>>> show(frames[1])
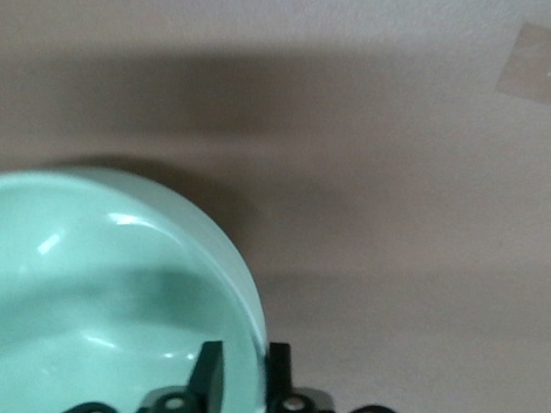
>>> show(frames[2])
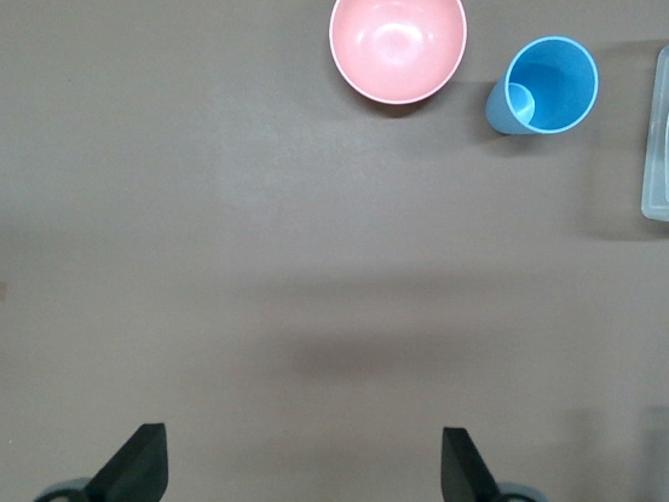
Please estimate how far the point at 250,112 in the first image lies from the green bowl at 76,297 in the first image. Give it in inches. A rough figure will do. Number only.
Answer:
4
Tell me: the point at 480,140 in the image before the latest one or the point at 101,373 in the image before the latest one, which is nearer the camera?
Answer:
point at 480,140 in the image before the latest one
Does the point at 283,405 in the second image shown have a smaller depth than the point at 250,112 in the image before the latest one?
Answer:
nope
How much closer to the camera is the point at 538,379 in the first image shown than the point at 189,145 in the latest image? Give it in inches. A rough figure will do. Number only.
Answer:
13
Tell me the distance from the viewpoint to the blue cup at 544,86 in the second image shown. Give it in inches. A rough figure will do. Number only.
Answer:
19
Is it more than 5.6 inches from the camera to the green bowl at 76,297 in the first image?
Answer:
yep
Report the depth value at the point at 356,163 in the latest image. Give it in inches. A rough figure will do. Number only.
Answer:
21
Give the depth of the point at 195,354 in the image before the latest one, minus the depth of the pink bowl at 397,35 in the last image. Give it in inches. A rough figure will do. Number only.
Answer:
-12
